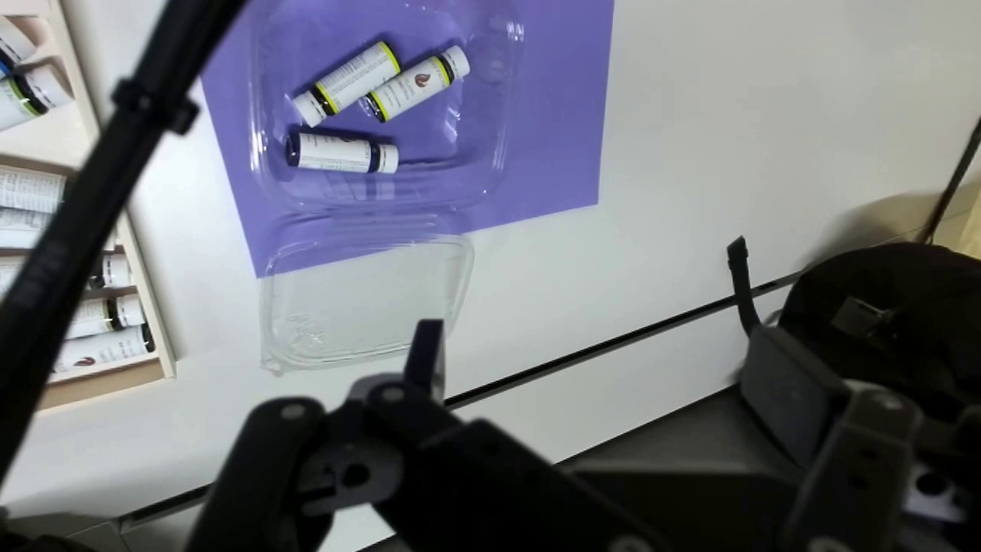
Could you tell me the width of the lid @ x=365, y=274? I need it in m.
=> 0.180
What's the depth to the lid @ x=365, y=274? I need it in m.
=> 0.484
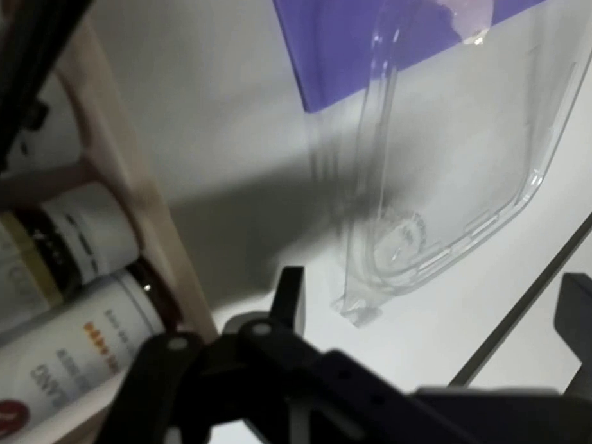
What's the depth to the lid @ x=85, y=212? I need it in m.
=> 0.104
